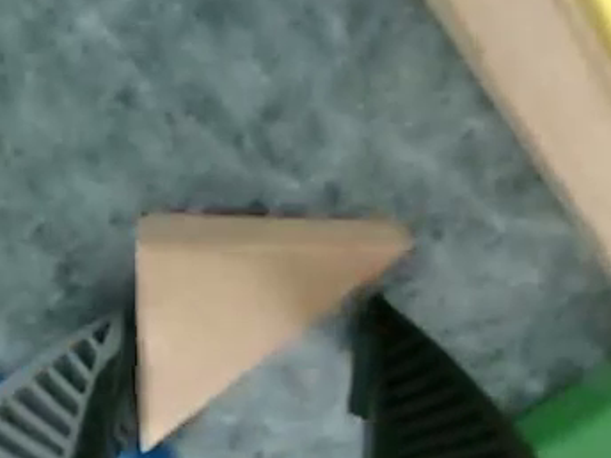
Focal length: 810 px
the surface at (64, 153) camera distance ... 9.4 centimeters
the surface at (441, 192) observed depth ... 10.8 centimeters
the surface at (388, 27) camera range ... 9.2 centimeters
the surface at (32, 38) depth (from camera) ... 8.6 centimeters
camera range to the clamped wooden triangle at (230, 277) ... 10.1 centimeters
